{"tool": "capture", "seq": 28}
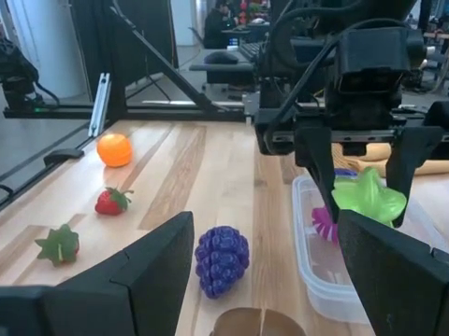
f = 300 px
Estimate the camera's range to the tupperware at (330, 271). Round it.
Around 29 centimeters.
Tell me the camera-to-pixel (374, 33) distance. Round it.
Around 21 centimeters.
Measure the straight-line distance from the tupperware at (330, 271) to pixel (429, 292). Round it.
Around 25 centimeters.
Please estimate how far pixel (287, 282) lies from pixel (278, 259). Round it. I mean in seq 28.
Around 3 centimeters.
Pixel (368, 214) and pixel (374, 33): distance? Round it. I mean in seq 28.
Around 13 centimeters.
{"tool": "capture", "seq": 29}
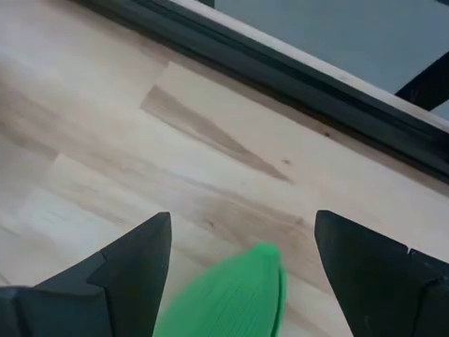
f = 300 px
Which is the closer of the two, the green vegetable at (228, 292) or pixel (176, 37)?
The green vegetable at (228, 292).
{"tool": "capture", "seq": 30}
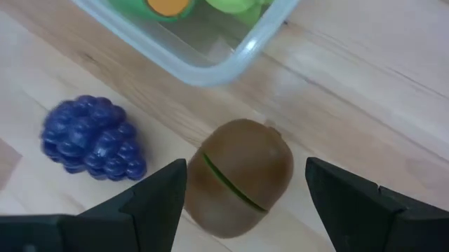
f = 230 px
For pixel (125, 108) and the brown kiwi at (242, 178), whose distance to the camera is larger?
Pixel (125, 108).
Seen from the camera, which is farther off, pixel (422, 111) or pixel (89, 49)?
Pixel (89, 49).
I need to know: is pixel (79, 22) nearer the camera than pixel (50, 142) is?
No.
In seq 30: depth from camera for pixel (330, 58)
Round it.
Around 15 centimeters.
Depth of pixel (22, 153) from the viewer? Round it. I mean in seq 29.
Around 18 centimeters.
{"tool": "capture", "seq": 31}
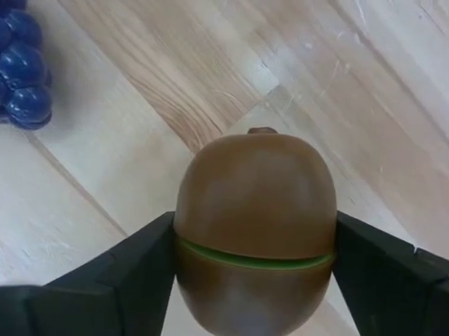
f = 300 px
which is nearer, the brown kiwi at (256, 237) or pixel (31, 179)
The brown kiwi at (256, 237).
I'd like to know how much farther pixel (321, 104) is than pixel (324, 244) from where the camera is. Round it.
Around 4 centimeters.
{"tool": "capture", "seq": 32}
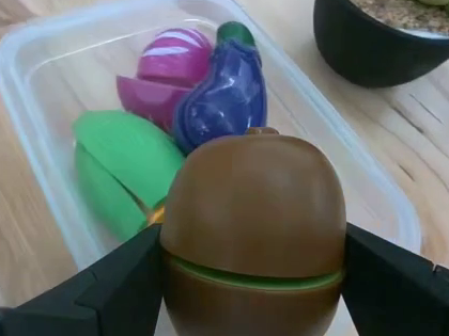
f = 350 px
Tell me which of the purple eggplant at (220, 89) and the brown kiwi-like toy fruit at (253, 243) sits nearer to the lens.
The brown kiwi-like toy fruit.
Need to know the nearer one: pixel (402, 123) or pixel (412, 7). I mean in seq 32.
Pixel (412, 7).
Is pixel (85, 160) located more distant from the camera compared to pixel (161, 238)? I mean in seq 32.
Yes.
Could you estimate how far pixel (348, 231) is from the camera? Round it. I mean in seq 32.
Around 10 centimeters.
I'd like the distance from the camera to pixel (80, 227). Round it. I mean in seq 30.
Around 4 centimeters.
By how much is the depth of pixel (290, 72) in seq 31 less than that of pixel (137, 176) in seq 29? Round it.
6 centimeters.
